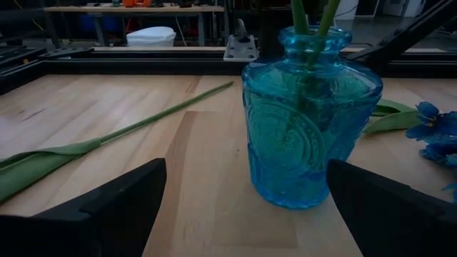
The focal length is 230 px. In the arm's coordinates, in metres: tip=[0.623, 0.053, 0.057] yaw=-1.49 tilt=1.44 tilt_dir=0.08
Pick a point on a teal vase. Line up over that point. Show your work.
Teal vase: at (311, 93)
Going straight down, the gripper lands at: (249, 232)
Gap right in the picture ~ 0.026 m
Gap up in the picture ~ 0.008 m
Picture right, in the arm's axes = (cos(yaw), sin(yaw)) = (cos(-1.49), sin(-1.49)) = (0.081, -0.997)
Picture up, in the arm's axes = (-sin(yaw), cos(yaw)) = (0.997, 0.081)
Move = gap right * picture right + gap up * picture up = 0.026 * (0.081, -0.997) + 0.008 * (0.997, 0.081) = (0.010, -0.025) m
New position = tip + move = (0.623, 0.053) + (0.010, -0.025) = (0.633, 0.028) m
Distance to move = sqrt(0.010**2 + (-0.025)**2) = 0.027 m
Lined up before moving (within 0.02 m)? 0.027 >= 0.02, so no
